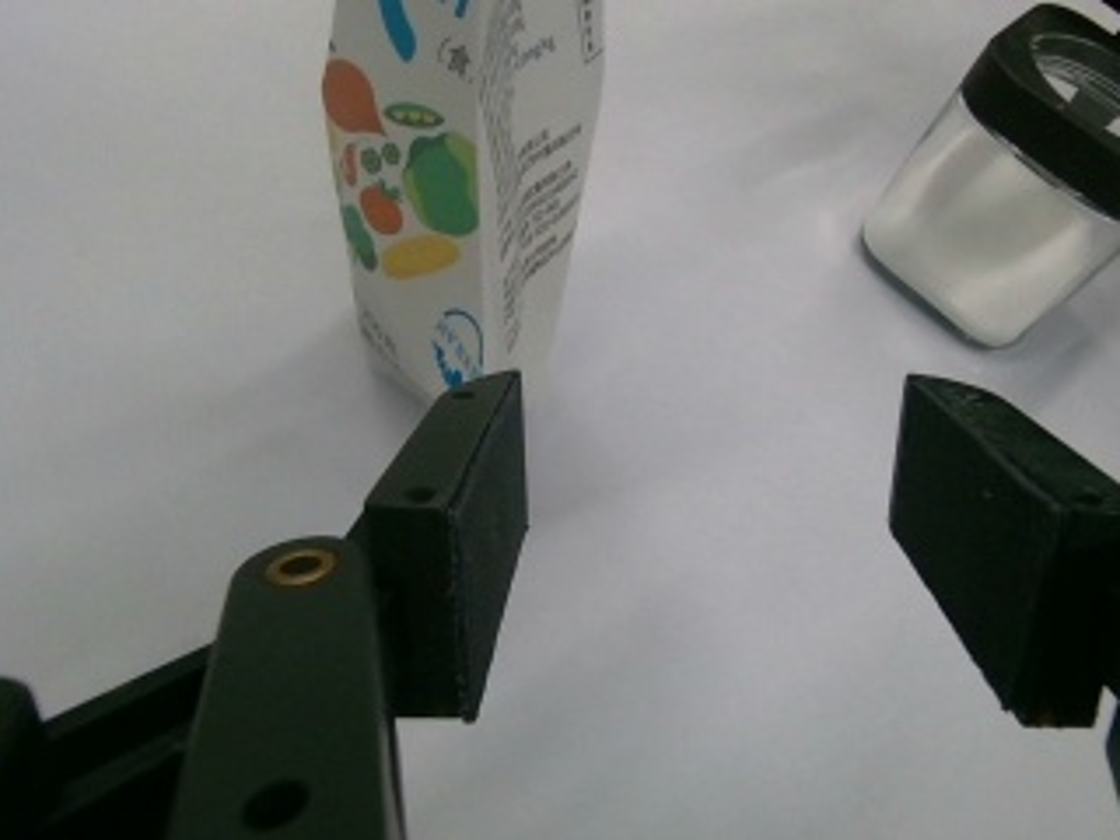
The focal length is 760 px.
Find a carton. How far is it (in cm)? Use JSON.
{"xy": [460, 78], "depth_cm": 13.0}
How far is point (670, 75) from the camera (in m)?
0.315
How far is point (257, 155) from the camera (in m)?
0.229
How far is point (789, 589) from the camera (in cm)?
19.6
